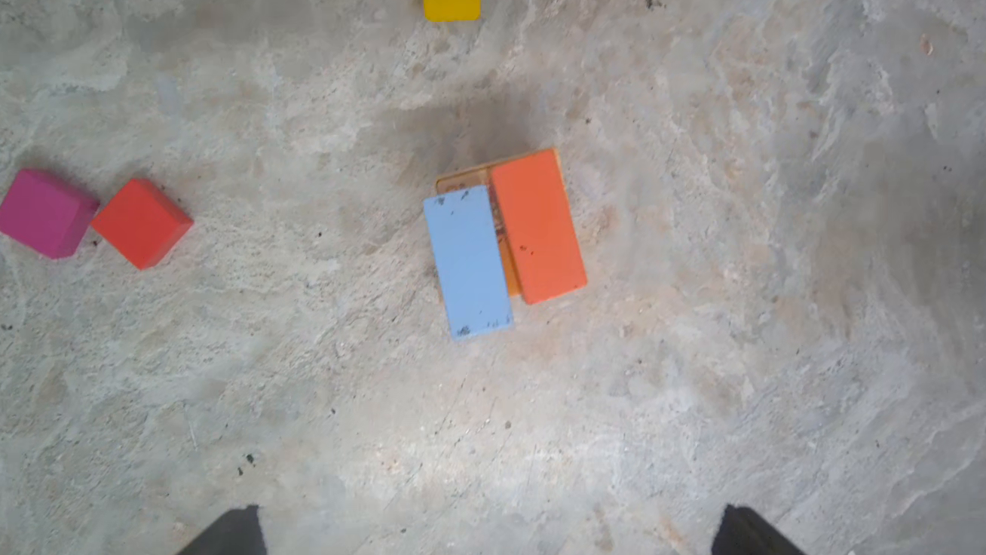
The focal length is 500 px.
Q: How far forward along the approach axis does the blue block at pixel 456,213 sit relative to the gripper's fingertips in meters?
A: Around 0.141 m to go.
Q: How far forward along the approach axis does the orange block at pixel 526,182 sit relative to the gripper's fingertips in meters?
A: Around 0.149 m to go.
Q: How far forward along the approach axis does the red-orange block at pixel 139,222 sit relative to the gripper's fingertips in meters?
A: Around 0.164 m to go.
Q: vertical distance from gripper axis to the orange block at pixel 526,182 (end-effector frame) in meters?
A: 0.011 m up in the wrist view.
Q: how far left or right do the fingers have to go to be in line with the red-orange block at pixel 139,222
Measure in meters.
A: About 0.166 m to the left, I think.
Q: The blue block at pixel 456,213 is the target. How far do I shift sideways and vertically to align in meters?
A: The move is 0.012 m to the left and 0.000 m up.
